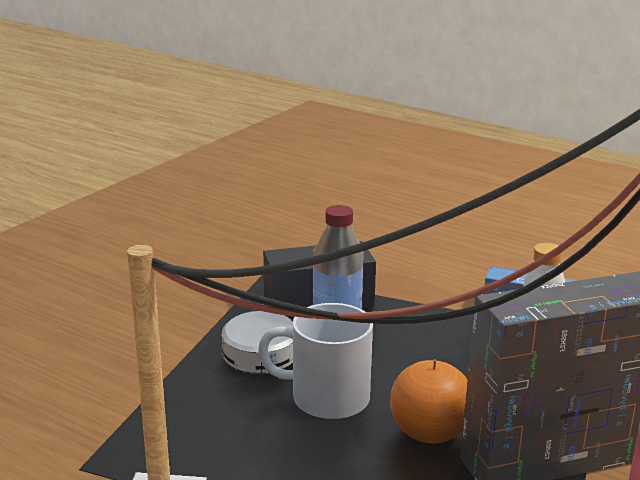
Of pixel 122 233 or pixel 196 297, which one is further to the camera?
pixel 122 233

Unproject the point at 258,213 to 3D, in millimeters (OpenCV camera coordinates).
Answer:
(-93, -40, 1394)

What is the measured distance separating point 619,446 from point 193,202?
78.2cm

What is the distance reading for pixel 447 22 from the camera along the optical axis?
3737 mm

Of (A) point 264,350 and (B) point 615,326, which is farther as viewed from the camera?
(A) point 264,350

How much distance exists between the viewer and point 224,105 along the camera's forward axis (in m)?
3.965

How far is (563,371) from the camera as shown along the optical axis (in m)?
0.798

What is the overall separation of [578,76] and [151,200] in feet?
8.075

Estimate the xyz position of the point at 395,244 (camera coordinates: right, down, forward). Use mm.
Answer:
(106, 6, 1302)

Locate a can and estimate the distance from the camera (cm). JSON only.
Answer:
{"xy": [248, 342], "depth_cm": 99.6}

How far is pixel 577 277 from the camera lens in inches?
47.92

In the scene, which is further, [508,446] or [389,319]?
[508,446]

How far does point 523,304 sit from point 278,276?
14.69 inches

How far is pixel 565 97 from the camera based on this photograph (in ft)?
11.641

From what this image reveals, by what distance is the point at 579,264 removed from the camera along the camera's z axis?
4.106 feet

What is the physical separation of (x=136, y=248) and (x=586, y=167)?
1073 mm

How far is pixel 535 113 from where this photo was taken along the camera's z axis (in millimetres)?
3646

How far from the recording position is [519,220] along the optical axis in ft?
4.528
